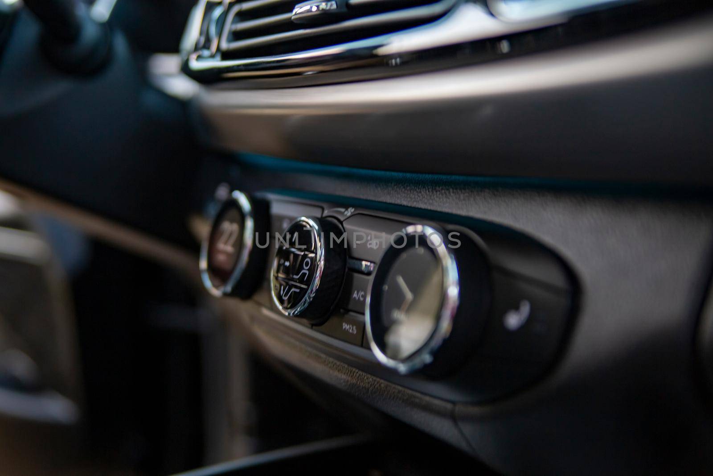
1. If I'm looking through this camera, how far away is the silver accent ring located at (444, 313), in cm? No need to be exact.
about 31 cm
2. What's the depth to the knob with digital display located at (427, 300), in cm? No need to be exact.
about 33 cm
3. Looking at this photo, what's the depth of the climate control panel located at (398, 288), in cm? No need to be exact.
about 34 cm
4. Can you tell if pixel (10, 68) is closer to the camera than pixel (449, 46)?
no
